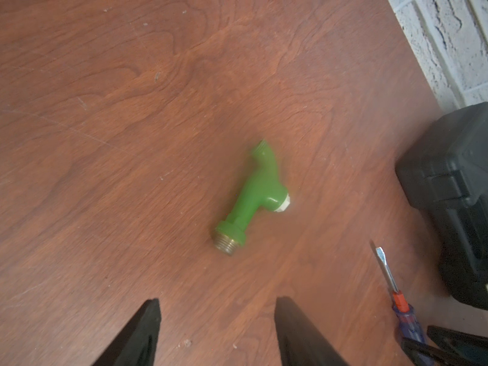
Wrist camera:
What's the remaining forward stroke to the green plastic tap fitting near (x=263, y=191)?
10.2 centimeters
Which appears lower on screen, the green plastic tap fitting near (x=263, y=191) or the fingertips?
the fingertips
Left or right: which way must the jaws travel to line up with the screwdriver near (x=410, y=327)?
right
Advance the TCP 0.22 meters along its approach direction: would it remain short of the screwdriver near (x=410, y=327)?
nope
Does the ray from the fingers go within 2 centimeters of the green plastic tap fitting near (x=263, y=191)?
nope
